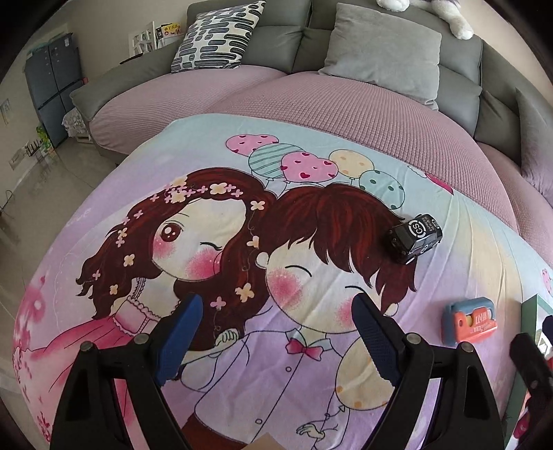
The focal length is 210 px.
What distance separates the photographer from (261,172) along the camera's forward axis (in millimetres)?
213

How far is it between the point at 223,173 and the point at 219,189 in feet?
0.08

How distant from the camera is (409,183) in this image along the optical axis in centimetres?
22.0

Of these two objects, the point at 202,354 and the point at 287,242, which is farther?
the point at 287,242

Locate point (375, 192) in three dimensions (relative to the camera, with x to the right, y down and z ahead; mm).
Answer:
(105, -48, 203)

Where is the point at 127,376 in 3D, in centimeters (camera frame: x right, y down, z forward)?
(-5.0, 4.7, 4.7)

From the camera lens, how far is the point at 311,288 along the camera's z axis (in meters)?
0.15

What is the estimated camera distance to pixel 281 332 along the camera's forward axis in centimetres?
13.7

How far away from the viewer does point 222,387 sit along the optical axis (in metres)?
0.11

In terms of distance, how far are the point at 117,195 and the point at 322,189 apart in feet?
0.78

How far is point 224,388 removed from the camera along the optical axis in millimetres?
112

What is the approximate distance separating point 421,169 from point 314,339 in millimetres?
298

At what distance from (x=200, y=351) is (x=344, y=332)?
0.335 ft

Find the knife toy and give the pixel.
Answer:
[472,320]

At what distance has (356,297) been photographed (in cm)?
10.7

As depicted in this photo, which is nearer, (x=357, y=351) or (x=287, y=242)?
(x=357, y=351)

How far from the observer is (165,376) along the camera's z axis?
6.0 centimetres

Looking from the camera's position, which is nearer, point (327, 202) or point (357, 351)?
point (357, 351)

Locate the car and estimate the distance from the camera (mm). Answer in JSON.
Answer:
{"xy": [415, 237], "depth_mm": 145}
